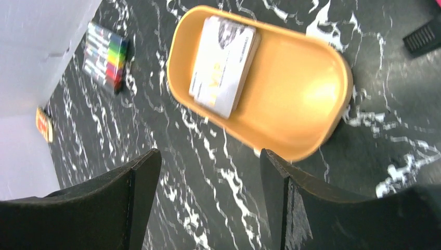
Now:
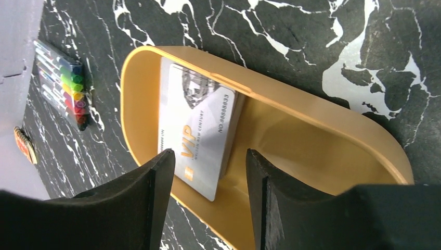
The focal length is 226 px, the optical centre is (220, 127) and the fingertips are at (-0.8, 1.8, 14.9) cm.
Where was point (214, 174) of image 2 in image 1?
[231, 96]
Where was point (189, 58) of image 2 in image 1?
[227, 14]
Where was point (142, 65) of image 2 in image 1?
[191, 24]
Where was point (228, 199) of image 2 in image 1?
[238, 122]
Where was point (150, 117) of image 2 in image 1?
[187, 67]
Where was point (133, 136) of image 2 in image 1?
[174, 80]
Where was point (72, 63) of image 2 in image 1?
[121, 38]
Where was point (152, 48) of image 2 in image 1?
[203, 7]
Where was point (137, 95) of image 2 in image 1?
[182, 49]
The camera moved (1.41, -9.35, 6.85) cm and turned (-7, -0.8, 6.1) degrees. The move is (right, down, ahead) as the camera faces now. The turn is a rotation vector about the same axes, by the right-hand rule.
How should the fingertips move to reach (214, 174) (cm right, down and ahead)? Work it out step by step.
Same point in image 1: (231, 96)
Lens distortion: small
Without the rotation = (231, 96) rotated by (7, 0.8, -6.1) degrees = (230, 66)
Shift in y = 66 - 174 = -108 px
Pixels from centre = 66 - 127 = -61 px
Depth = (focal length · move down - pixels from centre · move ahead) / shift = (226 · (-9.35) - (-61) · 6.85) / (-108) = (-2113.1 - (-417.85)) / (-108) = -1695.25 / (-108) = 15.7 cm
Right of the camera = (x - centre x) · depth / focal length = (214 - 220) · 15.7 / 226 = -0.4 cm
Down from the camera = (y - centre y) · depth / focal length = (174 - 127) · 15.7 / 226 = 3.3 cm
Offset = (right, down, depth) - fingertips = (-0.4, 3.3, 15.7) - (-0.8, 1.8, 14.9) = (0.4, 1.5, 0.8) cm
Would closing now pinch that exact spot? maybe
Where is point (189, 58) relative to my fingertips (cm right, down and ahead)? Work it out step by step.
Same point in image 1: (227, 14)
Lens distortion: small
Without the rotation = (227, 14) rotated by (7, 0.8, -6.1) degrees = (216, -23)
Shift in y = -23 - 58 = -81 px
Pixels from centre = -23 - 127 = -150 px
Depth = (focal length · move down - pixels from centre · move ahead) / shift = (226 · (-9.35) - (-150) · 6.85) / (-81) = (-2113.1 - (-1027.5)) / (-81) = -1085.6 / (-81) = 13.4 cm
Right of the camera = (x - centre x) · depth / focal length = (189 - 220) · 13.4 / 226 = -1.8 cm
Down from the camera = (y - centre y) · depth / focal length = (58 - 127) · 13.4 / 226 = -4.1 cm
Offset = (right, down, depth) - fingertips = (-1.8, -4.1, 13.4) - (-0.8, 1.8, 14.9) = (-1.0, -5.9, -1.5) cm
Would closing now pinch that exact spot? no
